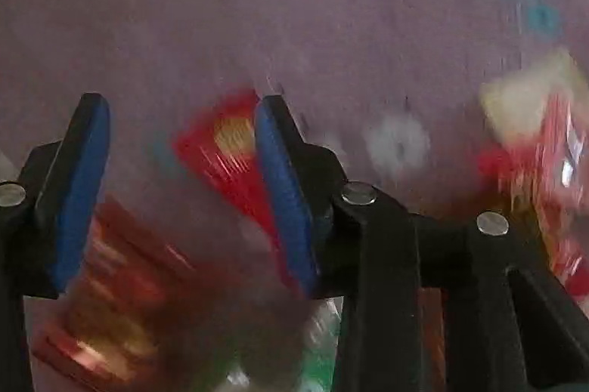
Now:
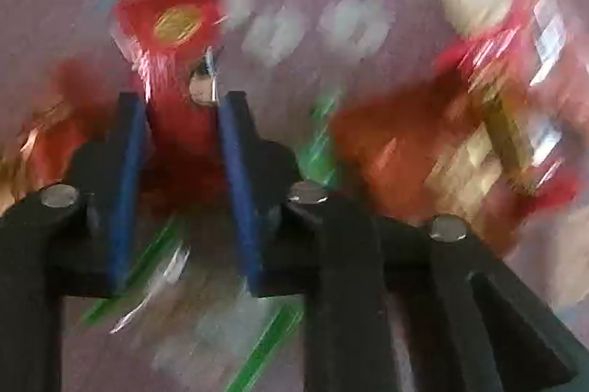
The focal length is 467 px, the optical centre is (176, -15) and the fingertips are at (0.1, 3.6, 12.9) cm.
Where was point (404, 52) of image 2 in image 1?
[447, 159]
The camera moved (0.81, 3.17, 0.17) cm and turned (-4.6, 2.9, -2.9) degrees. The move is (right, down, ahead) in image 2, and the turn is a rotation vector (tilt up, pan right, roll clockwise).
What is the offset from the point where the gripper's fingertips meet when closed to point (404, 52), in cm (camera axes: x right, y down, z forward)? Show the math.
Match in image 1: (447, 159)
Lens distortion: too large to triangulate
Depth: about 14.6 cm
Right of the camera: about 7.8 cm
Down from the camera: about 2.3 cm
Offset = (right, down, depth) - fingertips = (7.8, 2.3, 14.6) - (0.1, 3.6, 12.9) = (7.7, -1.3, 1.7) cm
Between the fingers? no
